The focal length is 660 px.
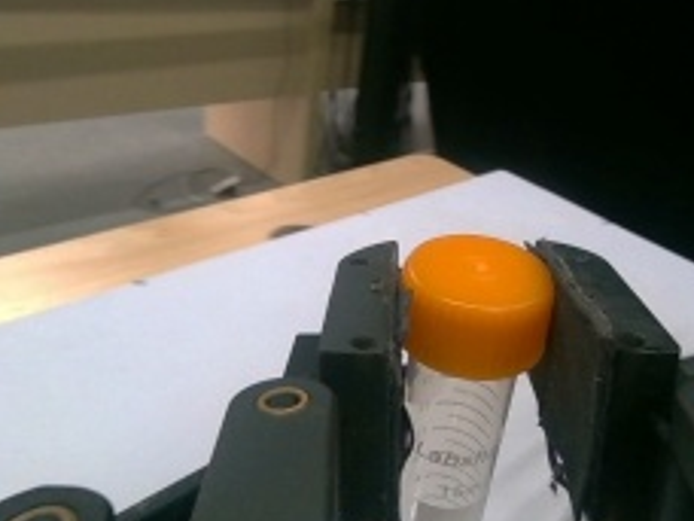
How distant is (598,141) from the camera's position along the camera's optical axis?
121.4 cm

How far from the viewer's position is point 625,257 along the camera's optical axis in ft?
1.792

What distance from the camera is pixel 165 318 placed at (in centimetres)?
40.1

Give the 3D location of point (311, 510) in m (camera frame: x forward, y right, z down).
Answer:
(0.054, -0.003, 0.021)

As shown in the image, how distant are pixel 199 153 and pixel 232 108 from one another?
0.634 feet

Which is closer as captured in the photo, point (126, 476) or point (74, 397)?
point (126, 476)

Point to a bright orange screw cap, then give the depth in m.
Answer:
(476, 300), 0.078 m

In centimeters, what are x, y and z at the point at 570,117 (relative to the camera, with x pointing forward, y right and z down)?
(125.5, 43.3, -27.6)

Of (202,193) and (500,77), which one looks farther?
(202,193)

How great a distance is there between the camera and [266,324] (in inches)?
16.07

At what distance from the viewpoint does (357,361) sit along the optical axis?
73mm

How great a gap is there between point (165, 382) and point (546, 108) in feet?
3.710

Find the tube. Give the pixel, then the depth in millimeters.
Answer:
(458, 452), 90 millimeters

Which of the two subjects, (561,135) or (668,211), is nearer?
(668,211)

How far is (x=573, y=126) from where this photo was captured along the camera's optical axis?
1.255 metres

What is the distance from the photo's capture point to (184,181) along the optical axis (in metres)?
2.086

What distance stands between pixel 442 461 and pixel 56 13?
155.6cm

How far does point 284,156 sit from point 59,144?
0.786 meters

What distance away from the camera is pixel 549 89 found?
4.210 feet
